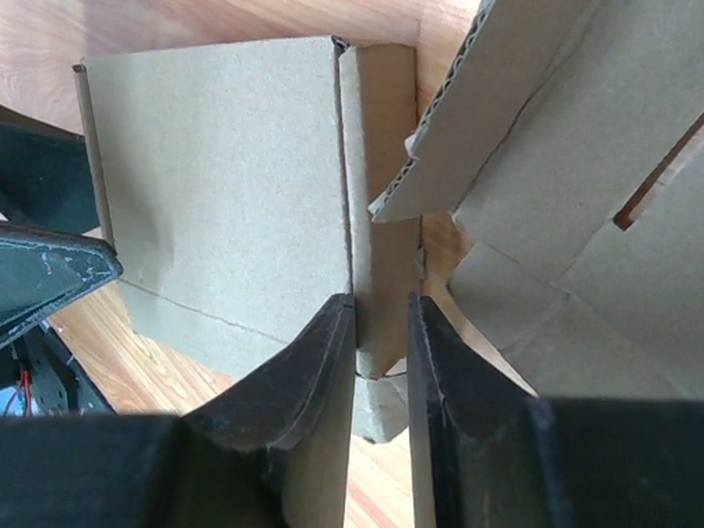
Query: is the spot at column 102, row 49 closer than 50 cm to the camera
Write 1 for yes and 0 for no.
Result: 1
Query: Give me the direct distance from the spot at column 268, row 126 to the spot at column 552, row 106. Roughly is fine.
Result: about 7 cm
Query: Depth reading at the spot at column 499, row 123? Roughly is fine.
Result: about 11 cm
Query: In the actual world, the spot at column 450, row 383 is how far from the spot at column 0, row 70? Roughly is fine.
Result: about 40 cm
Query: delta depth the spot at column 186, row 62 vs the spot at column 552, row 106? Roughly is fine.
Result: about 5 cm
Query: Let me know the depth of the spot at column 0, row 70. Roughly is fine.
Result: about 38 cm
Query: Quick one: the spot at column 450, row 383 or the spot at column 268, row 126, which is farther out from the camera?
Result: the spot at column 268, row 126
